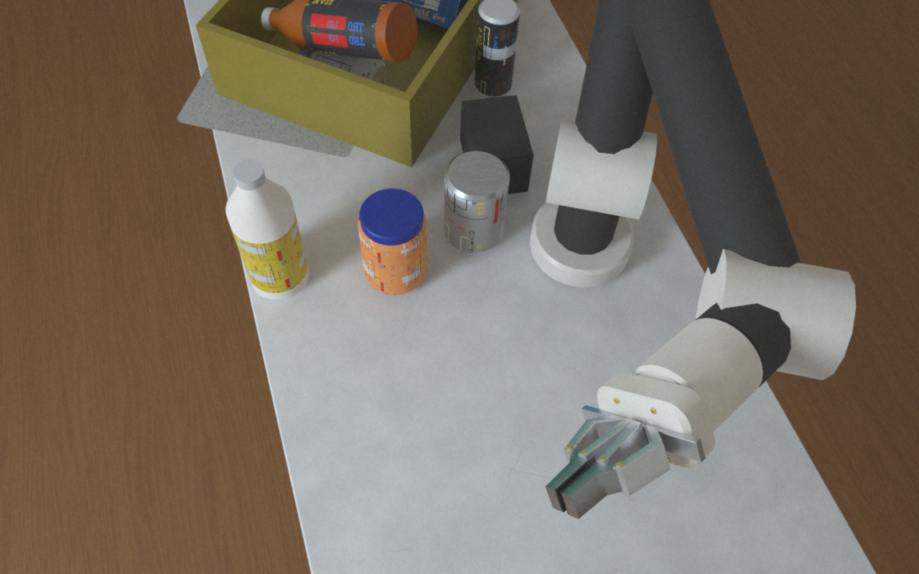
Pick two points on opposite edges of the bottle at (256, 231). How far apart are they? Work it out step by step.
Actual span ≈ 6.7 cm
Edges: (235, 239), (295, 218)
Span in pixels = √((295 - 235)² + (239 - 218)²) = 64 px
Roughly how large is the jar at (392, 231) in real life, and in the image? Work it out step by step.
Actual span ≈ 12.6 cm
Edges: (391, 188), (394, 294)
Span in pixels = √((394 - 391)² + (294 - 188)²) = 106 px
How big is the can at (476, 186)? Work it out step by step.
Actual span ≈ 12.3 cm
Edges: (475, 252), (477, 151)
Span in pixels = √((477 - 475)² + (252 - 151)²) = 101 px
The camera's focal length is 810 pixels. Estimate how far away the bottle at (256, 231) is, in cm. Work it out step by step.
Distance = focal length · actual span / span in pixels = 810 · 6.7 / 64 = 84.8 cm
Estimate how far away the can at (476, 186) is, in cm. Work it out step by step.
Distance = focal length · actual span / span in pixels = 810 · 12.3 / 101 = 98.6 cm
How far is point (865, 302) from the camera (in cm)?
187.8
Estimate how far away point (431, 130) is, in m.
1.081
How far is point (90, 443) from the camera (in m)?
1.652
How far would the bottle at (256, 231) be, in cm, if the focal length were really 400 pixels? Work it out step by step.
Distance = focal length · actual span / span in pixels = 400 · 6.7 / 64 = 41.9 cm
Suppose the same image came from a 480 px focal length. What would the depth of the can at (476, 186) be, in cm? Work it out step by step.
Distance = focal length · actual span / span in pixels = 480 · 12.3 / 101 = 58.5 cm
